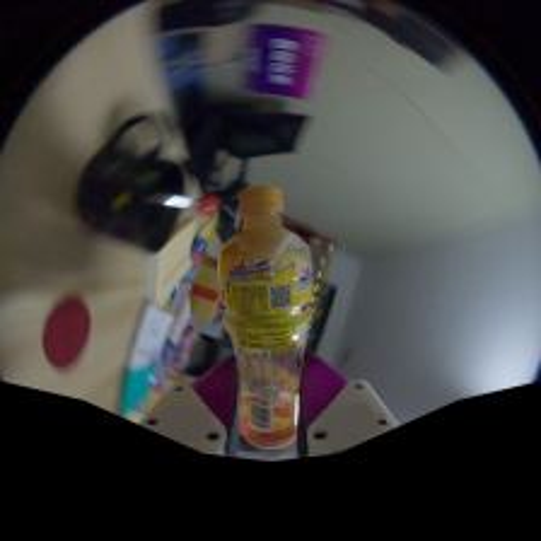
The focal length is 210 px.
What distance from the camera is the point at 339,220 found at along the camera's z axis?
2.789 m

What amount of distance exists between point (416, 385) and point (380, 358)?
2.744 ft

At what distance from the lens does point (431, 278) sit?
2.072 meters

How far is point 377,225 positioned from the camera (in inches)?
97.53

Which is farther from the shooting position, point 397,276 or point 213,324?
point 213,324

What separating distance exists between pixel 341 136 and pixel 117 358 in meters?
1.804

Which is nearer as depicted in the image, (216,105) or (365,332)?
(216,105)

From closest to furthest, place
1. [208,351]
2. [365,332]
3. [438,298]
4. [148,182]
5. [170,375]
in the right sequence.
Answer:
[148,182], [170,375], [438,298], [365,332], [208,351]

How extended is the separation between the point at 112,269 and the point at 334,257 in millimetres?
3827

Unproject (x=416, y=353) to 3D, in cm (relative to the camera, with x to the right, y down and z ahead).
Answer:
(176.0, 101.9, 193.0)

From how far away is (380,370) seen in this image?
7.949 feet

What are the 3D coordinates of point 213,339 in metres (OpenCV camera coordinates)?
(-0.976, 1.205, 3.413)

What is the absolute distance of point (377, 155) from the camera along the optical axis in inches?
53.89

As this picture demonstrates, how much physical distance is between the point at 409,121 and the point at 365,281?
3047mm

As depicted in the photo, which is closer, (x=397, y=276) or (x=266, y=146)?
(x=266, y=146)

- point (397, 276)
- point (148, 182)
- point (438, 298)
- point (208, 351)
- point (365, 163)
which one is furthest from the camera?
point (208, 351)

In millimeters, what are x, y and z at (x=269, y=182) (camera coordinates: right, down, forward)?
(-15, -1061, 2436)

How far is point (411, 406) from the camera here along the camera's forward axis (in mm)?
1604

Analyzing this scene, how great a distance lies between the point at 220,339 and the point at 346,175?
121.92 inches

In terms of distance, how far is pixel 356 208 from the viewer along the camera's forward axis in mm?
2316

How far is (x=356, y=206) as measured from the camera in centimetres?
226.4

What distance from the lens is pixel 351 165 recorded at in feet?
5.379

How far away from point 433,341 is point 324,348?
7.328 ft
